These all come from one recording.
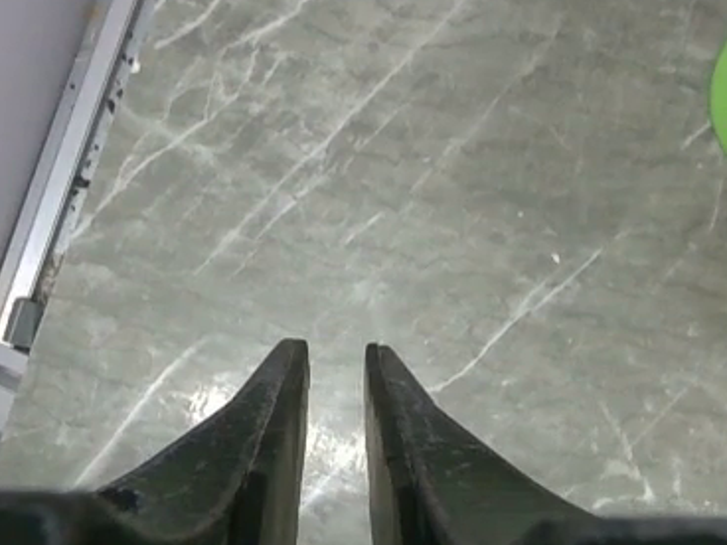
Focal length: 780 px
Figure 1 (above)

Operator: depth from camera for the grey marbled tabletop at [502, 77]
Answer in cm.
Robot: 29.9
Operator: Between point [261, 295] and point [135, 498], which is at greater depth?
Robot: point [261, 295]
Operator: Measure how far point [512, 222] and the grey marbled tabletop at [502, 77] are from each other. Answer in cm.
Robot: 5.6
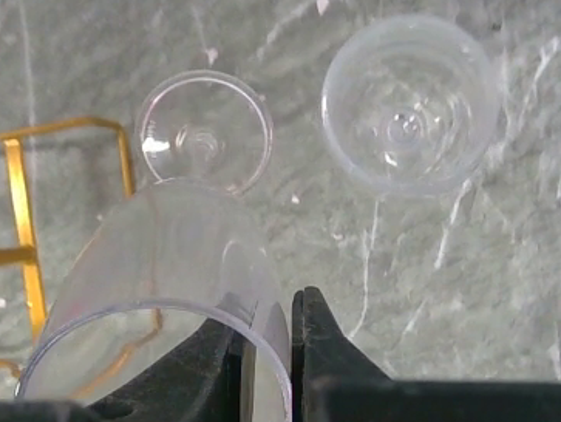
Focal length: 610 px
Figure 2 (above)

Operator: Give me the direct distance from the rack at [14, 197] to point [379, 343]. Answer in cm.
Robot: 24.5
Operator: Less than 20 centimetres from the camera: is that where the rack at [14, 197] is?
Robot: no
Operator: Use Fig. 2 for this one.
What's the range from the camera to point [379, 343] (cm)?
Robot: 38.4
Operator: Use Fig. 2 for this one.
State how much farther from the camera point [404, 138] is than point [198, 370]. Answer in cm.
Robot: 28.2
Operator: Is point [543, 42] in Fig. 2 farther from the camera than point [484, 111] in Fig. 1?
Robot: yes
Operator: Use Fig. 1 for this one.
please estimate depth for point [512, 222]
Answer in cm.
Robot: 30.6
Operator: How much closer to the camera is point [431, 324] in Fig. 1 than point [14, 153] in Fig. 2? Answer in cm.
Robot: 6.5
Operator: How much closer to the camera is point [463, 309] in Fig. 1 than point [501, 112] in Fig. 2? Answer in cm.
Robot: 5.2
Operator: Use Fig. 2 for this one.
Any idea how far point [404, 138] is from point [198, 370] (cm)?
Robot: 30.4
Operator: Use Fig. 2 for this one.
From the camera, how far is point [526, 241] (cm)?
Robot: 36.4
